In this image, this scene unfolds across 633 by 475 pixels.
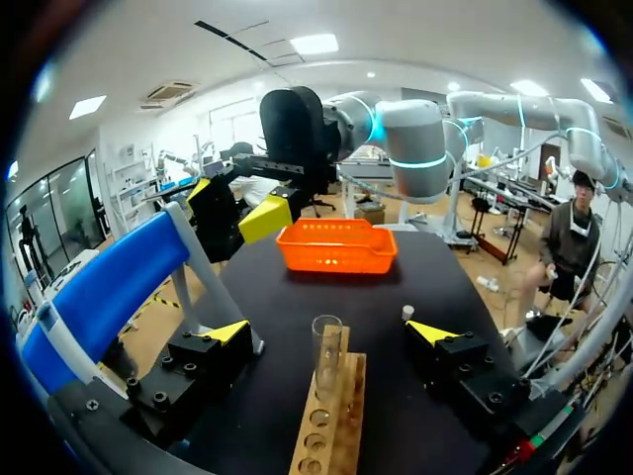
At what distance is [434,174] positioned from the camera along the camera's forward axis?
11.29 inches

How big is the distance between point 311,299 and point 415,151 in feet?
1.164

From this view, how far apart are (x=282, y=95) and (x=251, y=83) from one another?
15.122 ft

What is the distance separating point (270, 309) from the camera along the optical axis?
16.77 inches

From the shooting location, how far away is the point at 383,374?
0.932 ft

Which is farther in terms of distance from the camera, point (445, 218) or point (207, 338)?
point (445, 218)

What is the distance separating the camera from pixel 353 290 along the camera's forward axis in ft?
1.549

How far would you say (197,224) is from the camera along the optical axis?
45.18 inches

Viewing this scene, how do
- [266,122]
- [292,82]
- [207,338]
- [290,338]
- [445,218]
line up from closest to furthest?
[207,338] < [266,122] < [290,338] < [445,218] < [292,82]

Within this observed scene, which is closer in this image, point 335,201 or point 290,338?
point 290,338

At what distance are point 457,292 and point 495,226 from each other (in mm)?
3285

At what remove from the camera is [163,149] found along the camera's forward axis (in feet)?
5.793

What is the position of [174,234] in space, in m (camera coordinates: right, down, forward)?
(-0.189, -0.017, 0.212)

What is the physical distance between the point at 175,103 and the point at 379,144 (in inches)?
202.61

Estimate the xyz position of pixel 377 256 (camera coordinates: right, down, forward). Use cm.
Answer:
(11.9, 2.2, 48.2)

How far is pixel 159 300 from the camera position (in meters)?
1.463

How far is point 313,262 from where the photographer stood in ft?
1.715

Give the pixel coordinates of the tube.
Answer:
[327,356]
